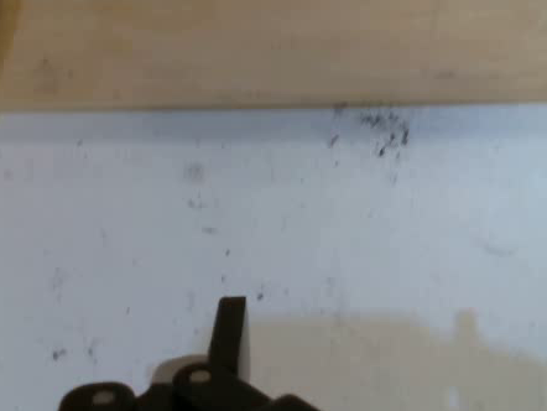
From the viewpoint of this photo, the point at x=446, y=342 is 300 millimetres away.
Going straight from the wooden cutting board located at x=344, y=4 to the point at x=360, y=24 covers 11 millimetres.
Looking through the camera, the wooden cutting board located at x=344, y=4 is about 307 millimetres away.
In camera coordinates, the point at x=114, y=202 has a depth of 327 millimetres.
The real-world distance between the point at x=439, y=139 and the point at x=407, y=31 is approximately 46 millimetres.
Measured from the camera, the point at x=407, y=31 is 302 millimetres away.
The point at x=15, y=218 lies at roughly 335 millimetres from the camera.
